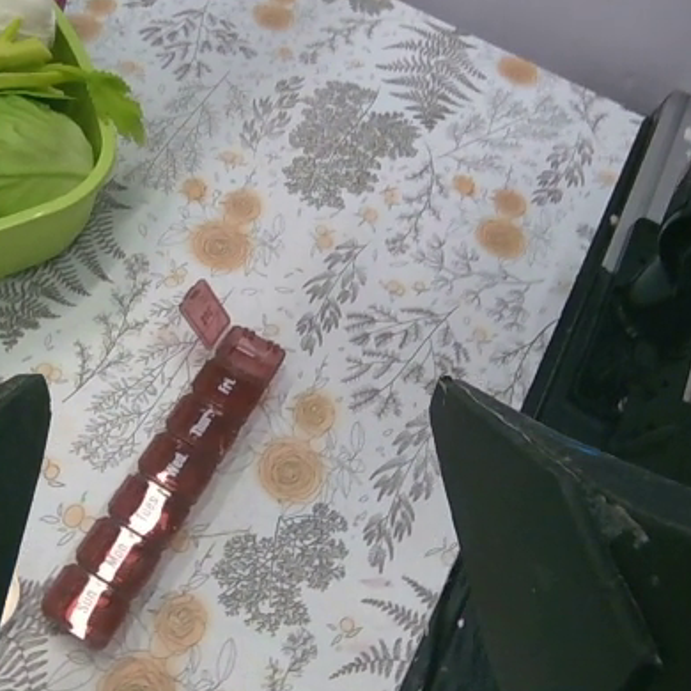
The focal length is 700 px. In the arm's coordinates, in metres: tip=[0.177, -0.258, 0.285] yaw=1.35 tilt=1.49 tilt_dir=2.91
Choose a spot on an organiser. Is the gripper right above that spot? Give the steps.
Organiser: pixel (163, 479)
Where the gripper would land: (171, 631)
Gap right in the image ≈ -0.011 m
Gap up in the image ≈ 0.072 m
Image right, in the arm's axes = (cos(yaw), sin(yaw)) = (cos(1.35), sin(1.35)) = (0.219, 0.976)
Image up, in the arm's axes = (-sin(yaw), cos(yaw)) = (-0.976, 0.219)
Move = gap right · image right + gap up · image up = -0.011 · (0.219, 0.976) + 0.072 · (-0.976, 0.219) = (-0.073, 0.005) m
Target = tip + move = (0.177, -0.258) + (-0.073, 0.005) = (0.104, -0.253) m
Distance to move = √((-0.073)² + 0.005²) = 0.073 m
Lined up (within 0.02 m)? 0.073 ≥ 0.02, so no
